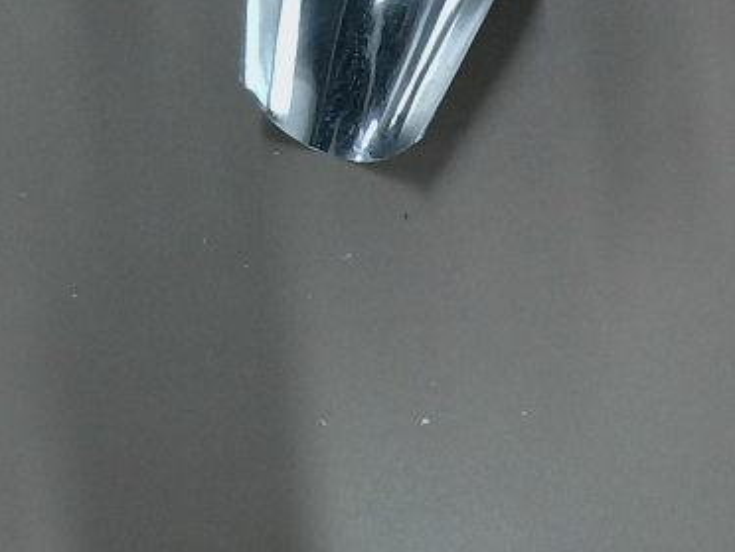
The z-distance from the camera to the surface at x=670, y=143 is 341 mm.
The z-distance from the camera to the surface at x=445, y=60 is 324 mm.
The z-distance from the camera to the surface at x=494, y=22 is 347 mm.
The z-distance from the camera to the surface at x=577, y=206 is 344 mm.
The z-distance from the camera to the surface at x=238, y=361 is 357 mm.
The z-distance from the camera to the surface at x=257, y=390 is 356 mm.
